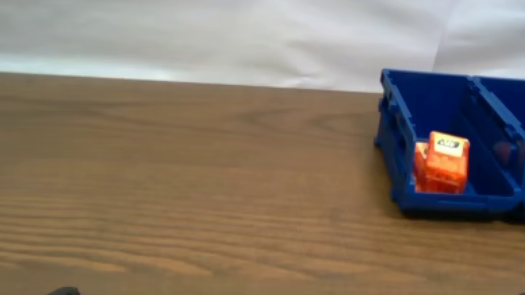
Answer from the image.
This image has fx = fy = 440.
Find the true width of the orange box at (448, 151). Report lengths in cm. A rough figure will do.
4 cm
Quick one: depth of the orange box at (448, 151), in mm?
399 mm
